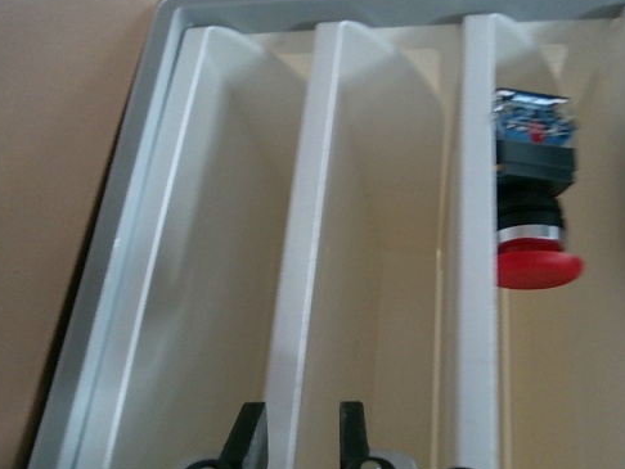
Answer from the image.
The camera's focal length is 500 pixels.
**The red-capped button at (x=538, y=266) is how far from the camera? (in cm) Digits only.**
17.9

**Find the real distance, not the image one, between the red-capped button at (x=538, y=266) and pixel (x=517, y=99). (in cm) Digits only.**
7.1

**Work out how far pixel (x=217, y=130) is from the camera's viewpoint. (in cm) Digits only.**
25.9

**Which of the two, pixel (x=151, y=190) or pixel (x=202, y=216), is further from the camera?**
pixel (x=202, y=216)

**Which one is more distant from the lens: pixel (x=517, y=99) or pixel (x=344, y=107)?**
pixel (x=344, y=107)

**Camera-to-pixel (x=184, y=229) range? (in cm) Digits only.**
23.0

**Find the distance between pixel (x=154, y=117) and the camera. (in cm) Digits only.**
22.3

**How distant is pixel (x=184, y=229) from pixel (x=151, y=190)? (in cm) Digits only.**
2.5

